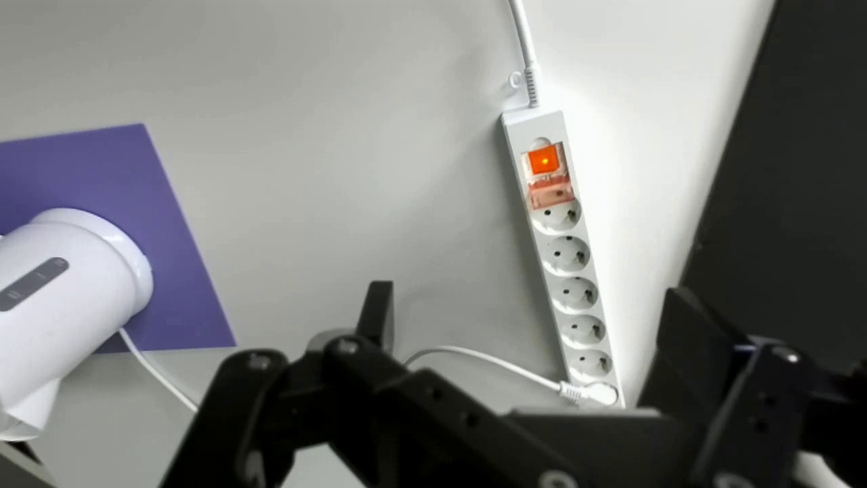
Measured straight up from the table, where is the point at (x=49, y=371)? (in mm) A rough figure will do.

132 mm.

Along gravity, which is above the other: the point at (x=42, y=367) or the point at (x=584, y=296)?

The point at (x=42, y=367).

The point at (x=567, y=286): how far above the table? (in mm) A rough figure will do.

25 mm.

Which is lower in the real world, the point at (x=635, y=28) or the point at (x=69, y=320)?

The point at (x=635, y=28).

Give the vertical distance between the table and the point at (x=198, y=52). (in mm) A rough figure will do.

0 mm.

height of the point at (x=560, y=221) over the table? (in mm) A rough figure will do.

27 mm.

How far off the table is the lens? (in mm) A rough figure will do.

418 mm.

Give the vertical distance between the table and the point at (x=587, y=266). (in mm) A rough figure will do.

35 mm.

